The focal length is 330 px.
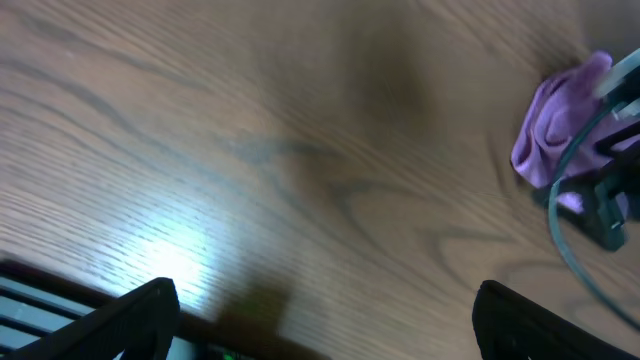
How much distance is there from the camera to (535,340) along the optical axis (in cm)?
6.9

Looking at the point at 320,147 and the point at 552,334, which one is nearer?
the point at 552,334

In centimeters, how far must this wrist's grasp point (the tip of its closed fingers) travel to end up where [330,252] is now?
22.5

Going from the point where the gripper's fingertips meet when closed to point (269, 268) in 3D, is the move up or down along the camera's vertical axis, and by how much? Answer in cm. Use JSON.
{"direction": "down", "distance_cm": 4.9}

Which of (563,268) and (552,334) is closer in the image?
(552,334)

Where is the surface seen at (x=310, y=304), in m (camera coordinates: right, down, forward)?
(-0.011, 0.119, 0.312)

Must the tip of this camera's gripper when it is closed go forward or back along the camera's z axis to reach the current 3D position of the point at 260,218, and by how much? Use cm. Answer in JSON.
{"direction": "forward", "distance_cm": 20.9}

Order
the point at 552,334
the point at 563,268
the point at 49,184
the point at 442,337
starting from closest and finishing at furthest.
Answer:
the point at 552,334 → the point at 49,184 → the point at 442,337 → the point at 563,268

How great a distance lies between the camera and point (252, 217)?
0.995 feet

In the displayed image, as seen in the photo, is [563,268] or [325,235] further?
[563,268]

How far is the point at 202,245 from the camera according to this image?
29.4cm

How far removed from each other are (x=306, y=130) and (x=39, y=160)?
229mm

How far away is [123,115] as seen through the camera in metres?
0.28

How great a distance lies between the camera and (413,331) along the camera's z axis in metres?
0.33

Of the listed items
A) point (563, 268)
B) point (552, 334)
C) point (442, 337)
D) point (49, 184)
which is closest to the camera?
point (552, 334)

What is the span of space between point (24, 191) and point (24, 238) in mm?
39

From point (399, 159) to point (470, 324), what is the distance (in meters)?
0.19

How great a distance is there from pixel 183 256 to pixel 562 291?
412 millimetres

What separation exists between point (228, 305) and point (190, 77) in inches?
8.33

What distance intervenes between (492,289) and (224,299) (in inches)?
10.31

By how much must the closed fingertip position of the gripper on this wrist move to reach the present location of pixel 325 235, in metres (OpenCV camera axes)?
(0.004, 0.020, 0.221)

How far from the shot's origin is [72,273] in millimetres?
272

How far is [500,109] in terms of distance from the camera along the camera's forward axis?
359 mm

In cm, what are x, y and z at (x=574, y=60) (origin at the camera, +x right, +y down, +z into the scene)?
(29.9, -14.3, 38.1)

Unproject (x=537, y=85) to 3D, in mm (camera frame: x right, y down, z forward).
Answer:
(247, -109, 370)

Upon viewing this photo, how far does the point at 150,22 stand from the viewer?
0.29 metres

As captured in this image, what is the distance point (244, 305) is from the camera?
0.30 m
